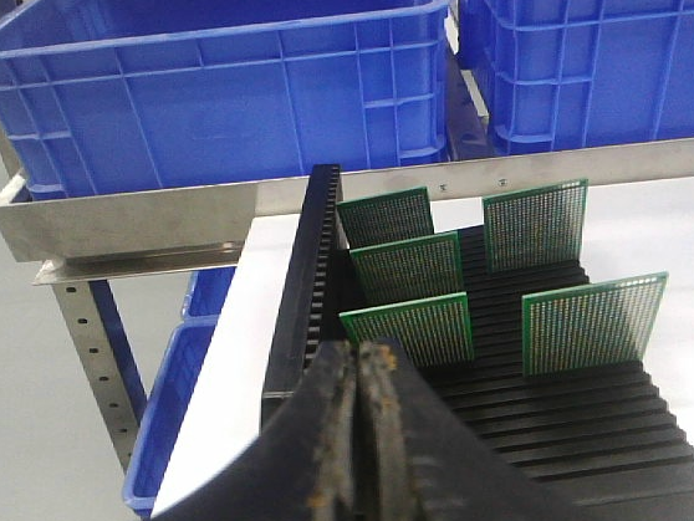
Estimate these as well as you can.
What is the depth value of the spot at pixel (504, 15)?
The camera is 51.6 centimeters from the spot at pixel (504, 15).
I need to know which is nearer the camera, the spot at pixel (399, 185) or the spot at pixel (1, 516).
Should be the spot at pixel (399, 185).
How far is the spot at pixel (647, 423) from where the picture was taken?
I'd say 28.2 centimeters.
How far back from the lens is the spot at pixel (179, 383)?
It's 97.7 centimeters away.
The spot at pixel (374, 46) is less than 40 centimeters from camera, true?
No.
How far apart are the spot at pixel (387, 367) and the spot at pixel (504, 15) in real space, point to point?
The distance is about 48.4 centimeters.
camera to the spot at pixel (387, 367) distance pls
It's roughly 10.9 centimeters from the lens.
